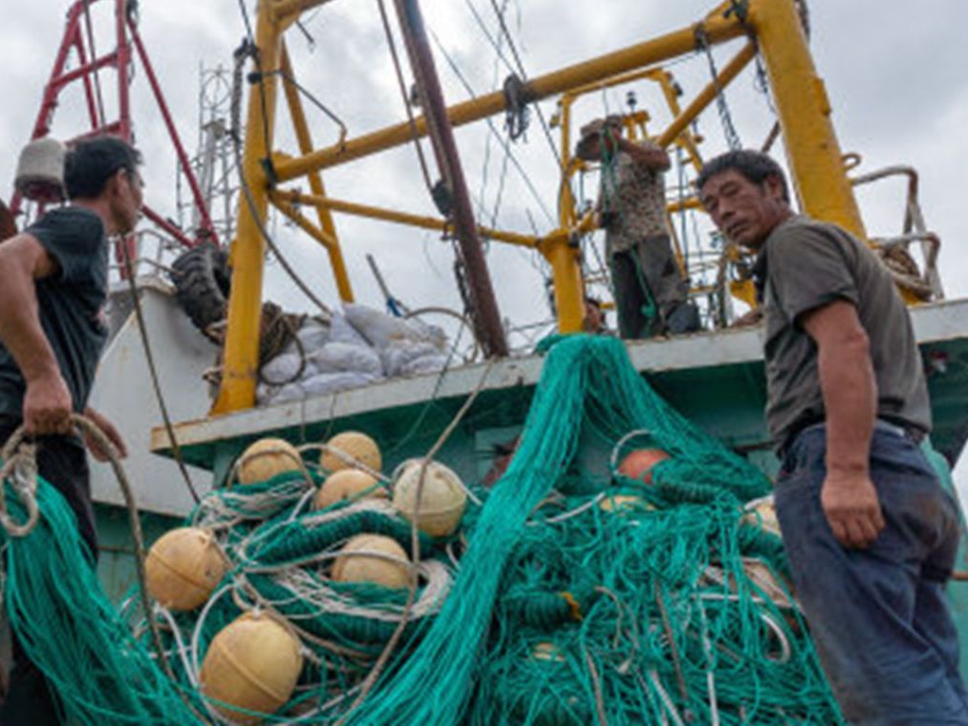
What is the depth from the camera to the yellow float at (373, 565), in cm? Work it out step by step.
Edge pixels: (332, 563), (415, 574)
Physical size parallel to the image plane ≈ 32.3 cm
Size in pixels = sqrt((415 - 332)^2 + (574 - 563)^2) = 84 px
Focal length ≈ 790 px
Distance = focal length * physical size / size in pixels = 790 * 32.3 / 84 = 303.8 cm
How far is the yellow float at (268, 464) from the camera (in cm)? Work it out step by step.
Edge pixels: (234, 471), (299, 451)
Physical size parallel to the image plane ≈ 33.8 cm
Size in pixels = sqrt((299 - 234)^2 + (471 - 451)^2) = 68 px
Distance = focal length * physical size / size in pixels = 790 * 33.8 / 68 = 392.7 cm
